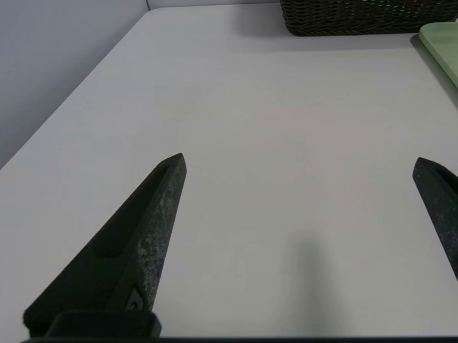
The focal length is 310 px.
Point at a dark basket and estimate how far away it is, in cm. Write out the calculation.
Location: (315, 17)
Opposite edges: (284, 17), (456, 17)
Size in pixels = 456 - 284 = 172 px
True size: about 23.4 cm
Depth = focal length * true size / size in pixels = 310 * 23.4 / 172 = 42.2 cm
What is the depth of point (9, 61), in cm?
31.2
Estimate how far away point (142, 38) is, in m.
0.460
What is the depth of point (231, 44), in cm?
42.7
